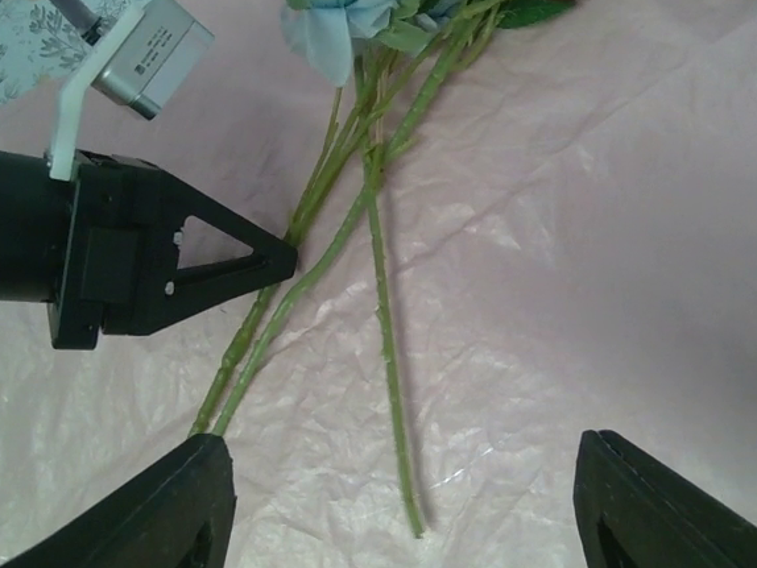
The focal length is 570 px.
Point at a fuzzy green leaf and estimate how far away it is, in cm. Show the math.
Pixel: (526, 12)
Edges: (501, 13), (565, 13)
Apparent span = 565 - 501 = 64 px
Physical span ≈ 3.0 cm
Distance = focal length * physical span / apparent span = 570 * 3.0 / 64 = 26.7 cm
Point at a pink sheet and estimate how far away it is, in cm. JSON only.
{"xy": [670, 210], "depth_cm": 23.1}
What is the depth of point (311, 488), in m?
0.251
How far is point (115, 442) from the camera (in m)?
0.296
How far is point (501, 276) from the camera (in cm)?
24.8
